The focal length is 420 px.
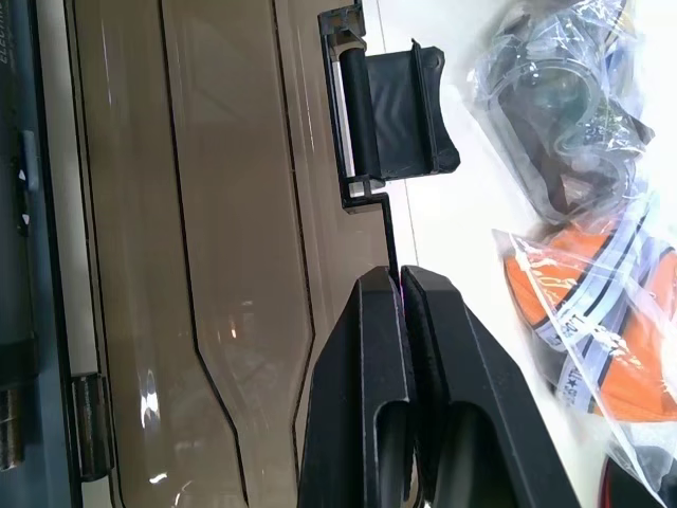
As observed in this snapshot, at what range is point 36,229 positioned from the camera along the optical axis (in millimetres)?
119

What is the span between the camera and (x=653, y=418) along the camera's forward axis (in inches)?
11.27

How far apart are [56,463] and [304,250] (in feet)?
0.320

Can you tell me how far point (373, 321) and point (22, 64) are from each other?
0.428 ft

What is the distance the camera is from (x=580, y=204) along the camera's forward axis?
32.3 centimetres

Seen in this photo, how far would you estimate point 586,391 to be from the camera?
0.963 ft

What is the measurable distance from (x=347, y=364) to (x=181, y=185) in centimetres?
9.9

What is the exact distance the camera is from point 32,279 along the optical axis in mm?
118

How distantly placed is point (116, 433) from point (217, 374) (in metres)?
0.035

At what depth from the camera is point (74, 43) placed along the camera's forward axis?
0.430 feet

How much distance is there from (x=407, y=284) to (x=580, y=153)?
29.6 cm

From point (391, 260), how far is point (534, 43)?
0.856ft

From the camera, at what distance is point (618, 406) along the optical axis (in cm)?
28.9

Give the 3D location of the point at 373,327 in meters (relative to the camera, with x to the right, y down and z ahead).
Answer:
(0.007, 0.012, 0.069)

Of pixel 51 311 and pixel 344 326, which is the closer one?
pixel 344 326

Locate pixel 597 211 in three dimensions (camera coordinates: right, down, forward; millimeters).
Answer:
(208, -34, 327)

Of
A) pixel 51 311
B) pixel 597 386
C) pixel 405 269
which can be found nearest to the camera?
pixel 405 269

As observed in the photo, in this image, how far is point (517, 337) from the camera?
12.34 inches

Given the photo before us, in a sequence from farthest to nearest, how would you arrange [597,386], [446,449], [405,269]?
1. [597,386]
2. [405,269]
3. [446,449]

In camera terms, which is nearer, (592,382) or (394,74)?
(394,74)

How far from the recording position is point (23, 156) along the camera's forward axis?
0.390ft

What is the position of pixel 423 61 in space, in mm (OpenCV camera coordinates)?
(21, -46, 99)

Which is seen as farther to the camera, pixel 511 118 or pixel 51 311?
pixel 511 118
